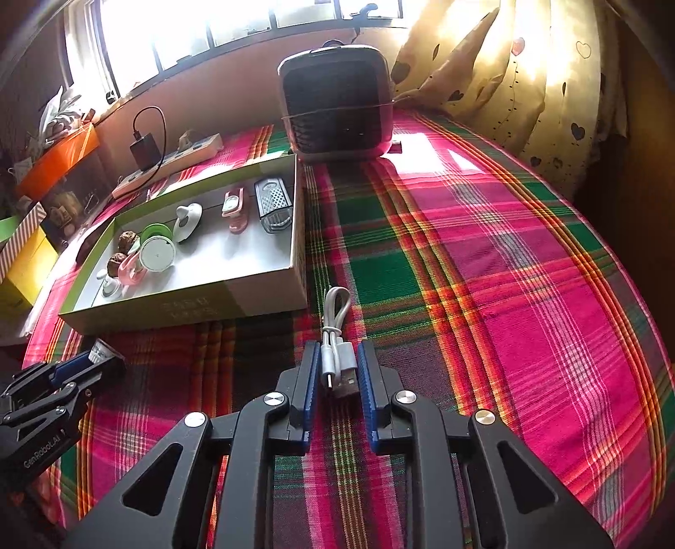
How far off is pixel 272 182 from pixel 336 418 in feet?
0.61

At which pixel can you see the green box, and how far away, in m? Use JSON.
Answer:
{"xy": [262, 302], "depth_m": 0.140}

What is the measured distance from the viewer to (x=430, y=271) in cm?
15.6

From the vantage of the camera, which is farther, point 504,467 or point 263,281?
point 263,281

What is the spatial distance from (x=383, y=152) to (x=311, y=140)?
0.257ft

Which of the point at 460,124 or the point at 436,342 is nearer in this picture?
the point at 436,342

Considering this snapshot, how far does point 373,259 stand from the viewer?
0.17m

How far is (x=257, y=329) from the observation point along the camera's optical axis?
0.478ft

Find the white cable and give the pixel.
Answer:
[338, 338]

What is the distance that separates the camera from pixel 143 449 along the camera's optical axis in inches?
3.88

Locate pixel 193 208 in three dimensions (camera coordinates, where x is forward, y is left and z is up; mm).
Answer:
(206, 131, 68)

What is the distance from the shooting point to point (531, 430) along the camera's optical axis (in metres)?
0.09

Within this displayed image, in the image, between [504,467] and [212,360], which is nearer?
[504,467]

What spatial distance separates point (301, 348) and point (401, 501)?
3.68 inches

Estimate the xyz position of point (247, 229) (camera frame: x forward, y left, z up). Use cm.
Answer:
(20.7, 7.5, 4.6)

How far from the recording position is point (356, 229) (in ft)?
0.62

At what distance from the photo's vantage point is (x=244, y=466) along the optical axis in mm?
49

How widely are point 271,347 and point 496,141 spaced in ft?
2.24

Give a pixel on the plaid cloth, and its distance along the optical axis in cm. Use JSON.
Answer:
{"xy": [506, 275], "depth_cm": 14.5}

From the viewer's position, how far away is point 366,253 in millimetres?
173
